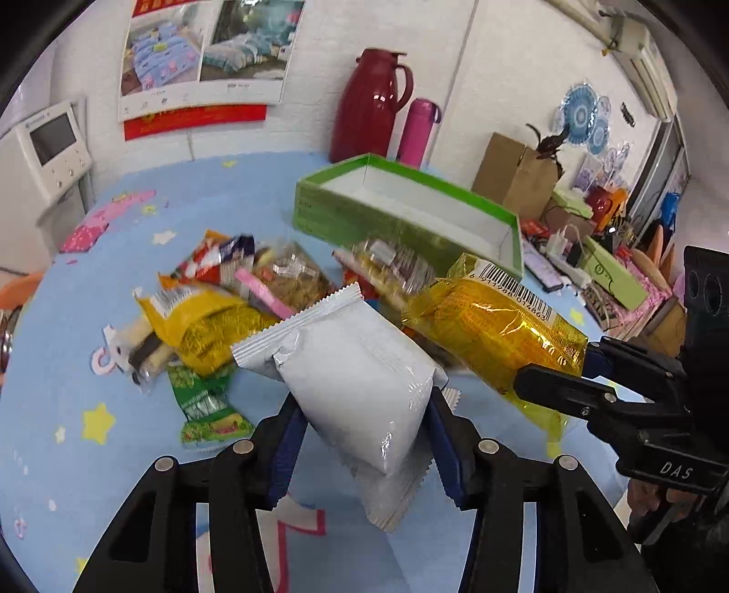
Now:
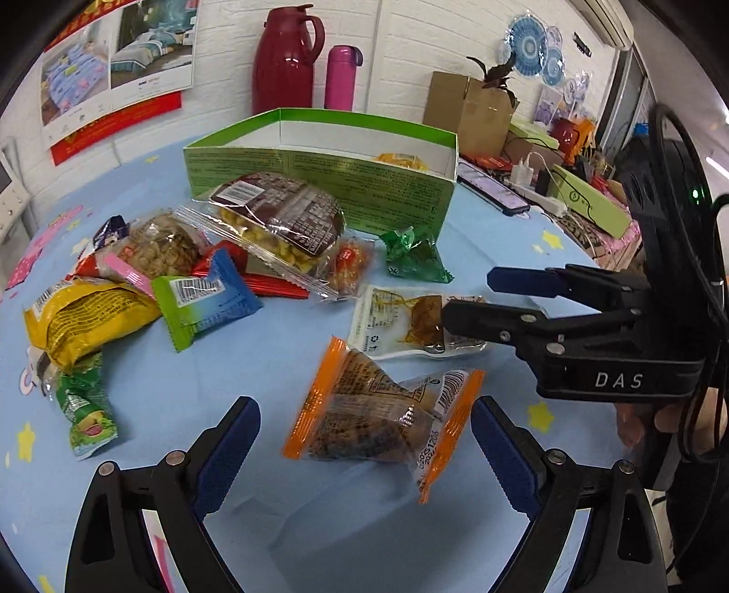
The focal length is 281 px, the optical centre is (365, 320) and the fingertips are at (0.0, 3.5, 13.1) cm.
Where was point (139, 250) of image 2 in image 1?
[280, 278]
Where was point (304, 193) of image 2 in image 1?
[419, 262]
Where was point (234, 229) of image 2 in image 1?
[376, 280]
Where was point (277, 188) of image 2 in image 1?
[402, 253]
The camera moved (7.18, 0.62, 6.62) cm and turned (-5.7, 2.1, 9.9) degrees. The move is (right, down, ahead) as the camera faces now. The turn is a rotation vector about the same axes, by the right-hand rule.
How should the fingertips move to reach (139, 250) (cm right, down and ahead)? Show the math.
Match in image 1: (280, 278)
Lens distortion: too large to triangulate
Estimated depth ≈ 14.2 cm
Right of the camera ≈ -15.5 cm
Down from the camera ≈ -4.9 cm
Offset = (right, down, depth) - fingertips = (-15.5, -4.9, 14.2) - (0.0, 3.5, 13.1) = (-15.5, -8.4, 1.1) cm
Between the fingers? no
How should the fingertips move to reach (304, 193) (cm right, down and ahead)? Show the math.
Match in image 1: (419, 262)
Lens distortion: too large to triangulate
Estimated depth ≈ 17.7 cm
Right of the camera ≈ -4.2 cm
Down from the camera ≈ -8.8 cm
Offset = (right, down, depth) - fingertips = (-4.2, -8.8, 17.7) - (0.0, 3.5, 13.1) = (-4.2, -12.3, 4.6) cm
Between the fingers? no
